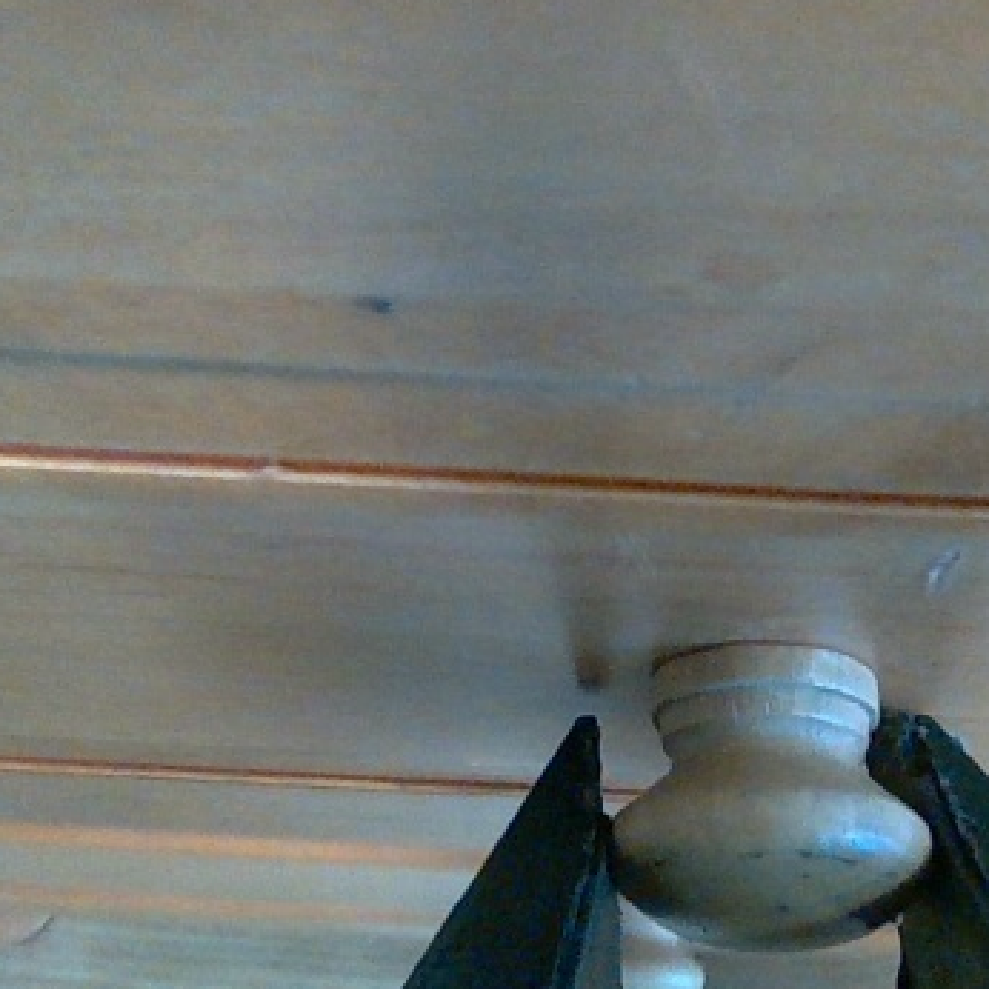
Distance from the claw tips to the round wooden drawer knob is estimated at 0.022 m.
